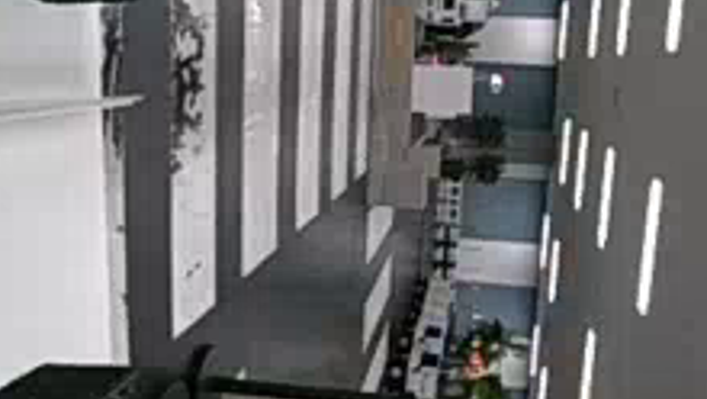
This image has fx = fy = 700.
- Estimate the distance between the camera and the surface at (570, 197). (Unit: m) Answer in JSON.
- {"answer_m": 11.29}
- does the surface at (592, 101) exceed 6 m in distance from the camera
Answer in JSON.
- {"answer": true}
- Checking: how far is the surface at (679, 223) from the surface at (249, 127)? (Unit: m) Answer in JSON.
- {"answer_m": 3.75}
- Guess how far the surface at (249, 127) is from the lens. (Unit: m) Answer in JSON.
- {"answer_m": 3.24}
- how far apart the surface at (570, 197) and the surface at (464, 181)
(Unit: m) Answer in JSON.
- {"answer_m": 2.51}
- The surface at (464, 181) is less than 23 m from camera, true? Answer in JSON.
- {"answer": true}
